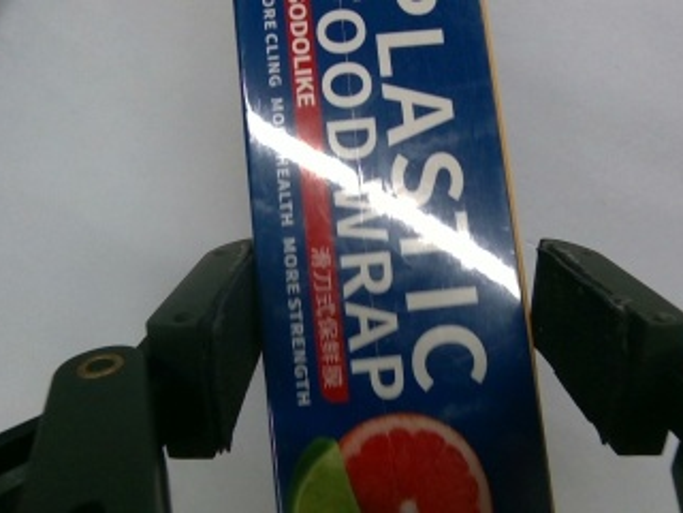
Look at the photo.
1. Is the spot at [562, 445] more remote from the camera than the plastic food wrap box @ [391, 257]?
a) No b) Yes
b
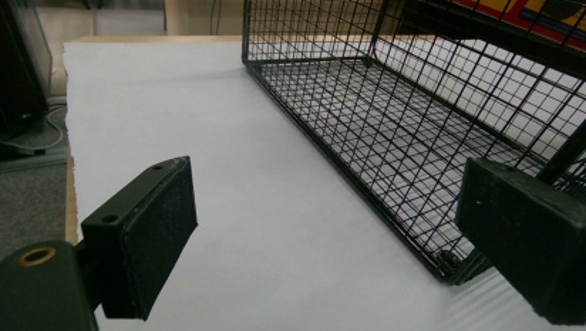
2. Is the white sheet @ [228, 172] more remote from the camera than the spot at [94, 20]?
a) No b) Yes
a
